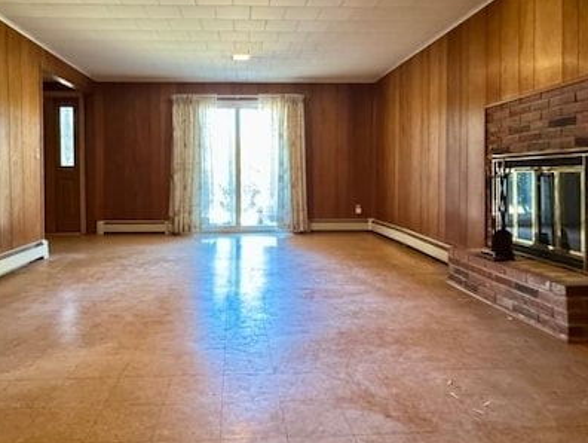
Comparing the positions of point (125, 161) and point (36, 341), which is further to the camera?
point (125, 161)

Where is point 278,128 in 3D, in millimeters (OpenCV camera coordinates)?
(-282, -1594, 7745)

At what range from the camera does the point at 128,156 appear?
7.57 m

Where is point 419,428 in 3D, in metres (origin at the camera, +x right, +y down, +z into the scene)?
(0.48, 0.79, 1.90)

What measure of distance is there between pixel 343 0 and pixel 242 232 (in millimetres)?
4546

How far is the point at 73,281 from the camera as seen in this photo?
423 centimetres

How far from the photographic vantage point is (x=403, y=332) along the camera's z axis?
9.85 feet

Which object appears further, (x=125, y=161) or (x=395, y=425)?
(x=125, y=161)

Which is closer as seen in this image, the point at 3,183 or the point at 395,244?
the point at 3,183

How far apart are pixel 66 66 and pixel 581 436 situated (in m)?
6.70

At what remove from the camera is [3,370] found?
2.29m

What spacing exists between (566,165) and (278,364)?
243 centimetres

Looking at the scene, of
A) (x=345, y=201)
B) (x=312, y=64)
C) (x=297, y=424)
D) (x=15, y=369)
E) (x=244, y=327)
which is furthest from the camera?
(x=345, y=201)

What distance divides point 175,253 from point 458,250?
3361 millimetres

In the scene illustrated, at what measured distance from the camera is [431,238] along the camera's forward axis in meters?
5.75

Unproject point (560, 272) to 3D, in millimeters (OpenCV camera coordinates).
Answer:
(1760, 327, 3269)

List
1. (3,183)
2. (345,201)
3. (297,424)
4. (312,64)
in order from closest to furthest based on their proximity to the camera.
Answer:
(297,424) < (3,183) < (312,64) < (345,201)

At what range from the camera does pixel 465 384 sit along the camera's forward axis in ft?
7.54

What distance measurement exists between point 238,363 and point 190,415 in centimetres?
55

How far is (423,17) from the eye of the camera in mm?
4614

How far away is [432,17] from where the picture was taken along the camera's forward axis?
4.63 meters

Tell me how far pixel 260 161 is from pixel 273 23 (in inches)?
136

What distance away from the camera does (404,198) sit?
6695mm
